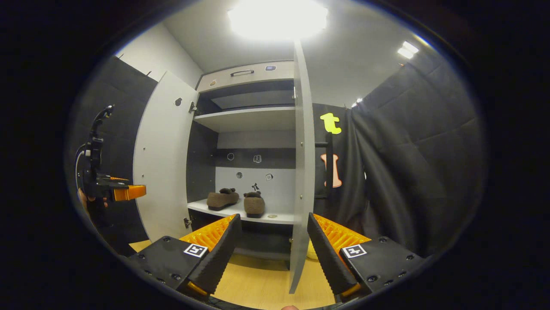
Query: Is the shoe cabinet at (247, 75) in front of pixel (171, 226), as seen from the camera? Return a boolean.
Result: False
